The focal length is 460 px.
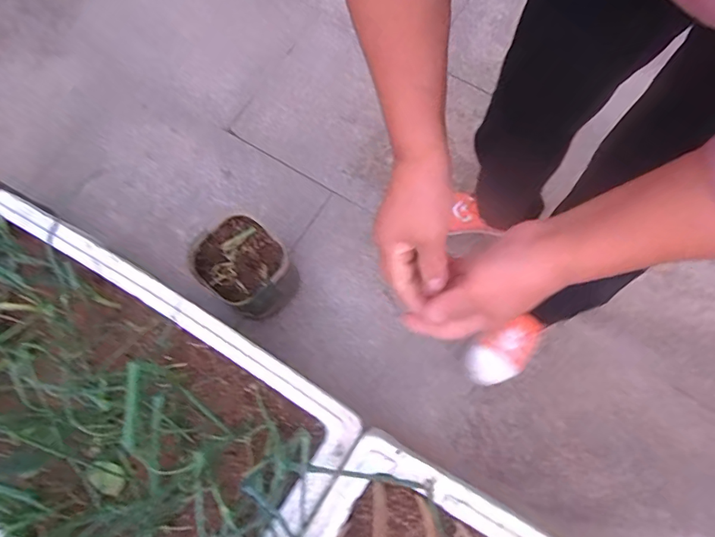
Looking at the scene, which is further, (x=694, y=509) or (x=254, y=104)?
(x=254, y=104)

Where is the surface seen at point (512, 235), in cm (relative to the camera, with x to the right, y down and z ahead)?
(12.7, -2.7, 37.7)

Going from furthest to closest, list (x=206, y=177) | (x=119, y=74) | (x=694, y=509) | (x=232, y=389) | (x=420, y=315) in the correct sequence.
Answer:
1. (x=119, y=74)
2. (x=206, y=177)
3. (x=694, y=509)
4. (x=232, y=389)
5. (x=420, y=315)

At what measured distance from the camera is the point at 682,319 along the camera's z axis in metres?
0.930

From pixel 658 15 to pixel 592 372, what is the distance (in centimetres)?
64.8

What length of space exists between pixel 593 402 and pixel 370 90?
0.870 metres

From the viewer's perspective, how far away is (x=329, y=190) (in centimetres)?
104.9

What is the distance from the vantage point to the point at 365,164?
1065mm

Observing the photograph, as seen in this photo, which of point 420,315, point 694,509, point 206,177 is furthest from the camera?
point 206,177

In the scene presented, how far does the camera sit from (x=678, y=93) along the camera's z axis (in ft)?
1.659

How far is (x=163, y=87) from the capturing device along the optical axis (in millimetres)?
1168

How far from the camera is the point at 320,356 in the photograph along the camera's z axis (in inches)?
36.51

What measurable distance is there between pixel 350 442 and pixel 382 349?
336 millimetres

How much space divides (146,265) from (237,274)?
1.107 ft

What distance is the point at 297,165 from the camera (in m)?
1.086

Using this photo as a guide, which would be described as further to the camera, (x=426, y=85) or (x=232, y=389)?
(x=232, y=389)

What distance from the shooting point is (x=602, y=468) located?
2.816 ft

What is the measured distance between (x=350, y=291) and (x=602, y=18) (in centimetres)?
63.0

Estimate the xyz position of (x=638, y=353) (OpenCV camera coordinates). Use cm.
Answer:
(56.3, 17.0, 92.4)

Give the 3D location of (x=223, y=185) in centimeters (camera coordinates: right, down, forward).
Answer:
(-30.9, -19.1, 106.3)

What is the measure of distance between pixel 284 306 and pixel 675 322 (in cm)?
79.2

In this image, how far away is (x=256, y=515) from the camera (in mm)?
570

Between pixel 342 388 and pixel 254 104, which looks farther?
pixel 254 104
